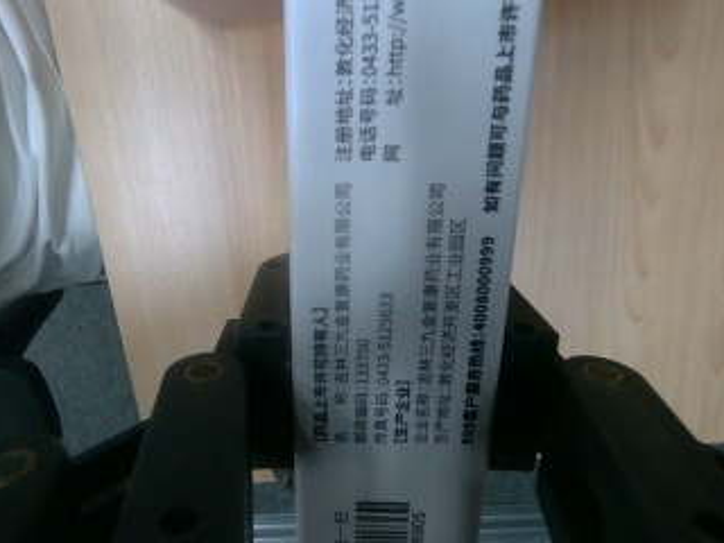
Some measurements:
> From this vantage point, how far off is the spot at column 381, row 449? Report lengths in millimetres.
I'd estimate 80 mm.
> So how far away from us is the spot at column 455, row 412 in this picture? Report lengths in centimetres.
Estimated at 7.9 cm.
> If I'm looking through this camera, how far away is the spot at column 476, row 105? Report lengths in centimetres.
Its depth is about 6.3 cm.
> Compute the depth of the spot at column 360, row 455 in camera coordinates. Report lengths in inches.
Around 3.2 in.
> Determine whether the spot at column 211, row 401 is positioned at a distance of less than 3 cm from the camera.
no
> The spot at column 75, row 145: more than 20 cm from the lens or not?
yes
